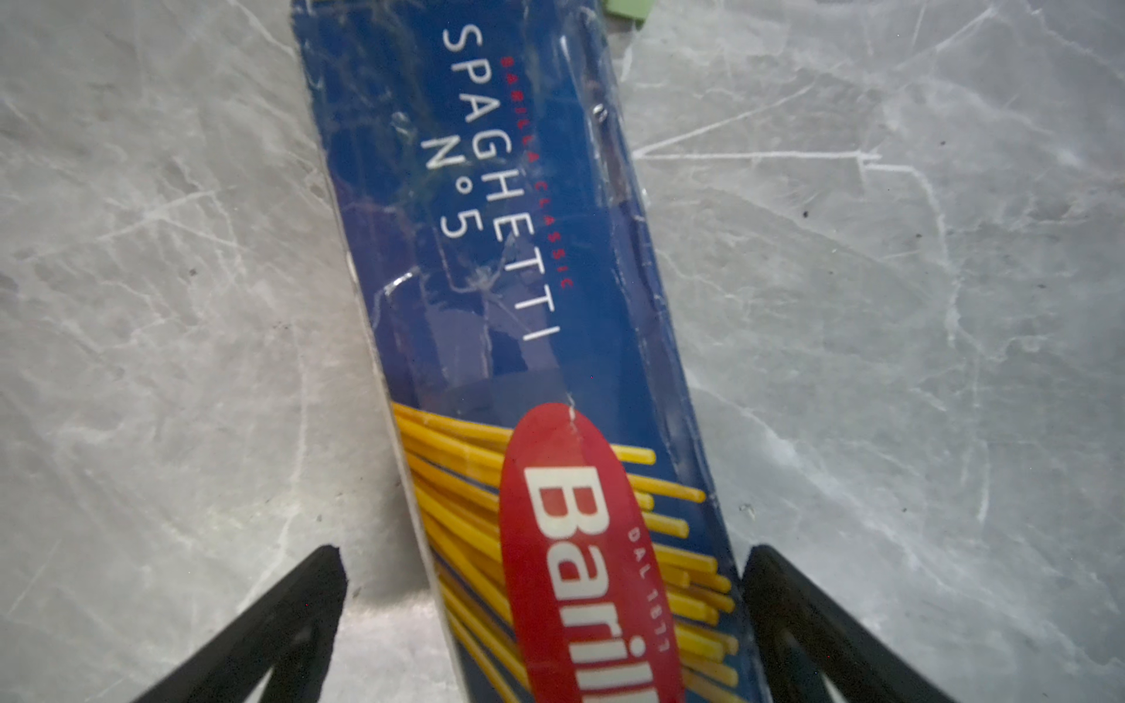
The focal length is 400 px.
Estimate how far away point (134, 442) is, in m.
0.11
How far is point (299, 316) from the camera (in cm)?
11.4
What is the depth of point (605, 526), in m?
0.08
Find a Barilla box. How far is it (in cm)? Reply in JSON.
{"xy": [568, 518], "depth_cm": 8.2}
